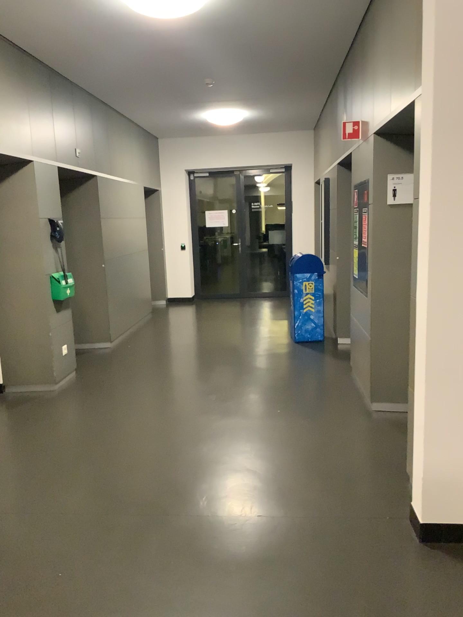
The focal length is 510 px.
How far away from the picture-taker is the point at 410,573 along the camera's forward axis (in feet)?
7.16

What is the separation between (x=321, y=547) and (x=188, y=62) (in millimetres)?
4204

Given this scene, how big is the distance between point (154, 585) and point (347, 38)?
413cm

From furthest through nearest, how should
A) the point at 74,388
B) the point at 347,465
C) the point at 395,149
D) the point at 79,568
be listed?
the point at 74,388
the point at 395,149
the point at 347,465
the point at 79,568

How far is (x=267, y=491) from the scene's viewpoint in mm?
2871

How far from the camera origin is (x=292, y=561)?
2277mm

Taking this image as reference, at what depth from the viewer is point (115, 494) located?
289 cm

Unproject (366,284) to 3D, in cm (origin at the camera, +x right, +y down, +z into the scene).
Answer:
(103, -13, 388)

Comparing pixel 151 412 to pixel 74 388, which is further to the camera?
pixel 74 388

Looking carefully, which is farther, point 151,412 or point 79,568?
point 151,412

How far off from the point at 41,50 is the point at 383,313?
351cm

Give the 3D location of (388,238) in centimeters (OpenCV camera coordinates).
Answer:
(117, -47, 380)

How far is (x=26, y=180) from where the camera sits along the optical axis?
4496 millimetres

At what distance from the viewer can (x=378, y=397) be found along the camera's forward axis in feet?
13.0

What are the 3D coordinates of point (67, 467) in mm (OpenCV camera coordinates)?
(-1024, 1043, 3230)

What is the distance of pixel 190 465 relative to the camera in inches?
126

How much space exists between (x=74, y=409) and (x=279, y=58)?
360cm

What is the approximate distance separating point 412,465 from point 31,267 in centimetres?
362

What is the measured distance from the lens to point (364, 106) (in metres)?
3.85

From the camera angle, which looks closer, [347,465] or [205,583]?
[205,583]

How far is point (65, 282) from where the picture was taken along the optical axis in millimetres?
4855

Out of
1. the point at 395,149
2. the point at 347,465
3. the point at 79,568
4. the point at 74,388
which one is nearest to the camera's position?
the point at 79,568

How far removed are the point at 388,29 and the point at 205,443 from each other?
2.84m
